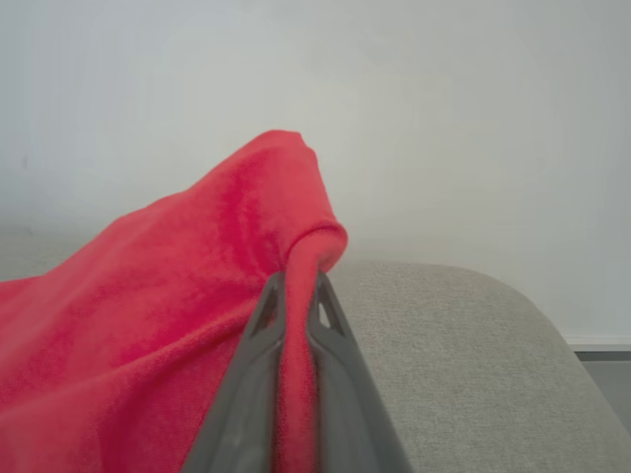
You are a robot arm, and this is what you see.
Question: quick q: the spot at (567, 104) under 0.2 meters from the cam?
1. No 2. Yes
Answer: 1

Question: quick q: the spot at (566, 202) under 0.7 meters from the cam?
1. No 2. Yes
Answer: 2

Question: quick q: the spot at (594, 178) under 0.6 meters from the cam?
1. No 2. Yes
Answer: 2

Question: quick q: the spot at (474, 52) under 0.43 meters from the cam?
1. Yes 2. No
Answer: 1

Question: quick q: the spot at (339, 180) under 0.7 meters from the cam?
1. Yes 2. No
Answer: 1

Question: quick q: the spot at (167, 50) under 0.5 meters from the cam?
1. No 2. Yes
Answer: 2

